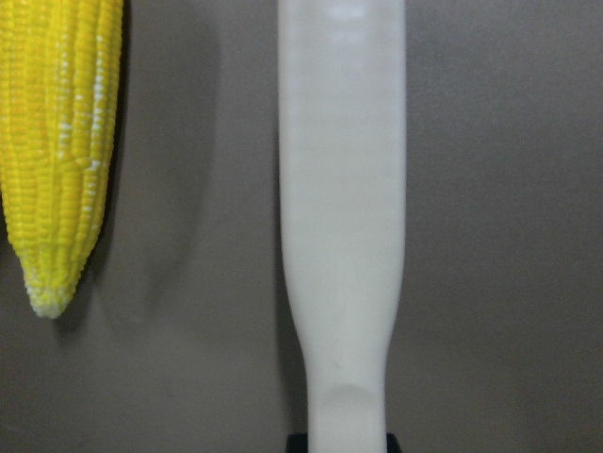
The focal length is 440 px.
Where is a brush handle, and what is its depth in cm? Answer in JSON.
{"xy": [342, 94], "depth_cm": 11.5}
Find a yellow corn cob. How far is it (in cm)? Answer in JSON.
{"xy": [61, 44], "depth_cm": 19.6}
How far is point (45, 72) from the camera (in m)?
0.198
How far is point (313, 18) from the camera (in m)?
0.115
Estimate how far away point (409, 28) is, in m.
0.210
